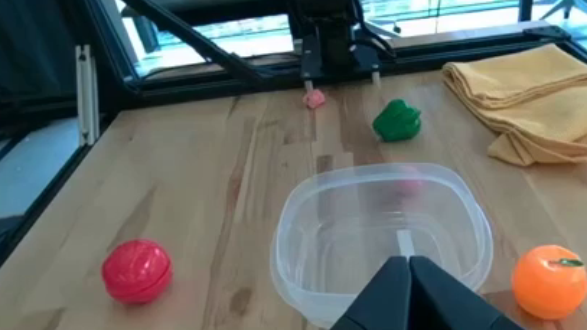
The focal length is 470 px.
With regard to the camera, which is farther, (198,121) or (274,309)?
(198,121)

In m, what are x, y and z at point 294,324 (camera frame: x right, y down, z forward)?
(0.002, 0.126, 0.363)

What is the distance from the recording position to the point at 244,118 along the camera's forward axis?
70.2 cm

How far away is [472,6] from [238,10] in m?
2.873

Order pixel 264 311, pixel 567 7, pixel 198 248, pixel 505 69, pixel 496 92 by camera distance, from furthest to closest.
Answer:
pixel 567 7
pixel 505 69
pixel 496 92
pixel 198 248
pixel 264 311

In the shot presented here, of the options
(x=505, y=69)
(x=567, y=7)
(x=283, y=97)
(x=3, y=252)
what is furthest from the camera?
(x=567, y=7)

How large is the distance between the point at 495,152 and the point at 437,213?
0.143 meters

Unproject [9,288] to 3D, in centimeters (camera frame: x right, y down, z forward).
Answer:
(-25.9, 11.6, 46.3)

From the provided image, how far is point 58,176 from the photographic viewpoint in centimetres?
64.5

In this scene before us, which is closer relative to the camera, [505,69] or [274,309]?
[274,309]

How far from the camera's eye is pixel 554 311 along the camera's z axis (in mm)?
301

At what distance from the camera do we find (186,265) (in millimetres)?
446

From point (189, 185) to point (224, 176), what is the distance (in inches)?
1.60

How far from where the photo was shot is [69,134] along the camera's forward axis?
0.831 m

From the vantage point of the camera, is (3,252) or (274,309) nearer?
(274,309)

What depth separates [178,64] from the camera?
2.853 ft

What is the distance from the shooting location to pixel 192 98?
78.7cm

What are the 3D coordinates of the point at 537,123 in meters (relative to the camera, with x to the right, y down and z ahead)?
(0.293, -0.052, 0.528)

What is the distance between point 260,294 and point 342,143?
0.844ft

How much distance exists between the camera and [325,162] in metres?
0.564

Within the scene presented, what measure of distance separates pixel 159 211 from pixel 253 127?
0.648 ft

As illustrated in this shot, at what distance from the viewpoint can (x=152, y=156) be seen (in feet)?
2.125

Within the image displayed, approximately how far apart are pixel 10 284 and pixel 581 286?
493mm
